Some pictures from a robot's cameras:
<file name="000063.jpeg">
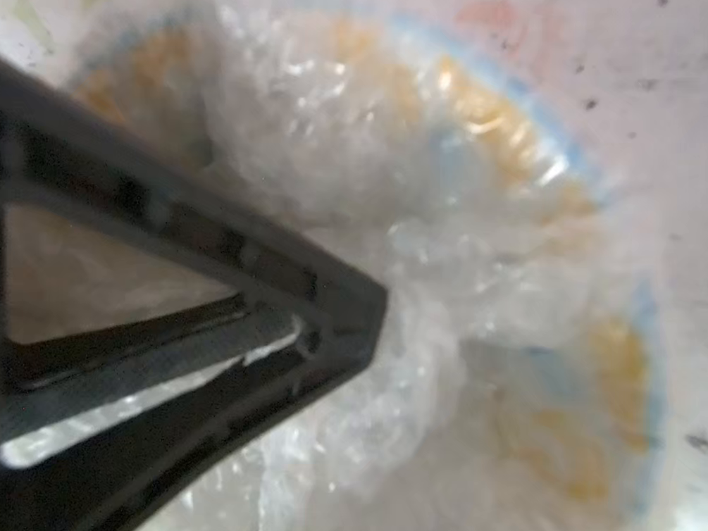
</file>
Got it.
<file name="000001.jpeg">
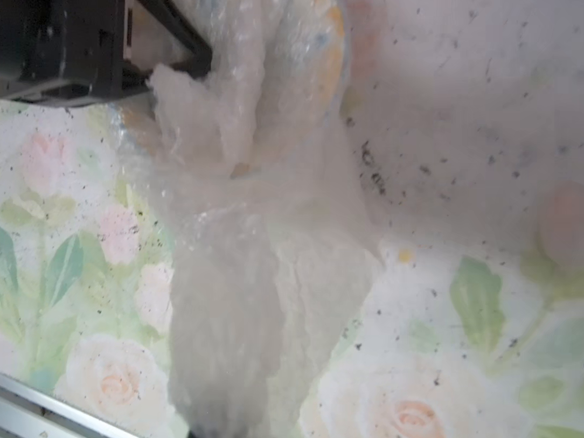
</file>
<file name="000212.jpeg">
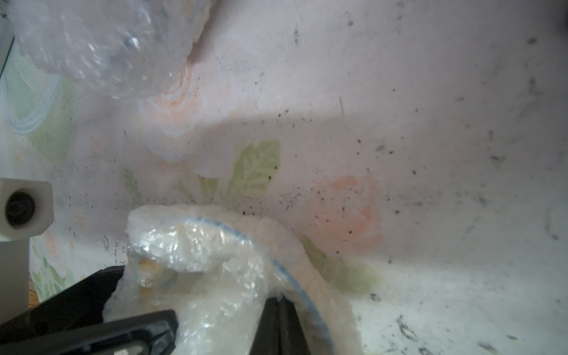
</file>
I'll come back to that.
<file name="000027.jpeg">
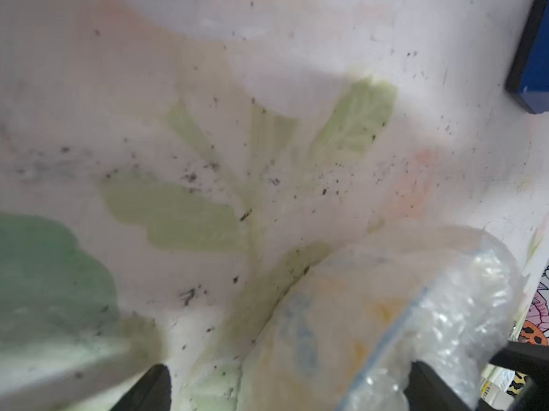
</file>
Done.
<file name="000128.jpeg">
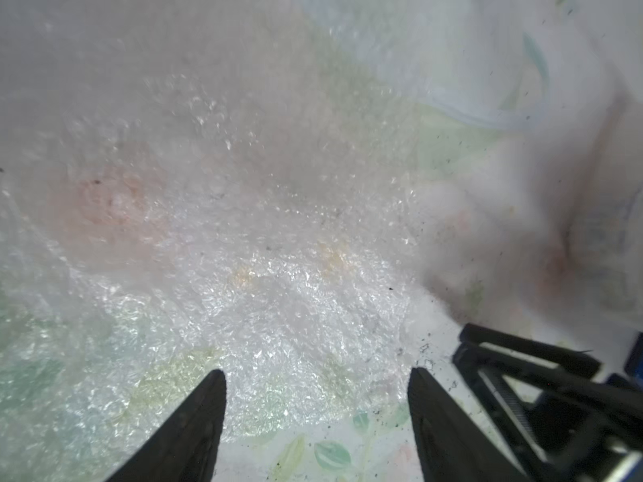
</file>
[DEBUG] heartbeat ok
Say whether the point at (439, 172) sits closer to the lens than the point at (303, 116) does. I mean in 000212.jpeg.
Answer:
yep
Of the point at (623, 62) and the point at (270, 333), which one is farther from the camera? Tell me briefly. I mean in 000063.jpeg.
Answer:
That's the point at (623, 62).
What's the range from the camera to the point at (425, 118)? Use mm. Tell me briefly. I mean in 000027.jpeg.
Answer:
About 143 millimeters.
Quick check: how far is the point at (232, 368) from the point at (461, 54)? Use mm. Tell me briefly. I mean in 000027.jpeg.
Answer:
Straight line: 168 millimeters.
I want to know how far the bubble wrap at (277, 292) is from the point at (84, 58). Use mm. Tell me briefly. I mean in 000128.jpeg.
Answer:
Somewhere around 151 millimeters.
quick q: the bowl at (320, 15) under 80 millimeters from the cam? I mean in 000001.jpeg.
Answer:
nope
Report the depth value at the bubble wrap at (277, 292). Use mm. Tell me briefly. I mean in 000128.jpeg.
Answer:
Its depth is about 172 millimeters.
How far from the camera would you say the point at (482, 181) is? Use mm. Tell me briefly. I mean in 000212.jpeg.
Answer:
I'd estimate 86 millimeters.
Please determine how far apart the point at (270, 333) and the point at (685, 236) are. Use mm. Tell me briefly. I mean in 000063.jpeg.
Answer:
90 millimeters or so.
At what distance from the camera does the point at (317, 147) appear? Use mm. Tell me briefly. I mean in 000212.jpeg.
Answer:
It's about 114 millimeters away.
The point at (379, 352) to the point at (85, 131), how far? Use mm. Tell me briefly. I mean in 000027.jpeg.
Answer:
Around 90 millimeters, point to point.
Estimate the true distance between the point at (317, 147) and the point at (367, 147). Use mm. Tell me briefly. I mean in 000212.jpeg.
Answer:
About 26 millimeters, straight-line.
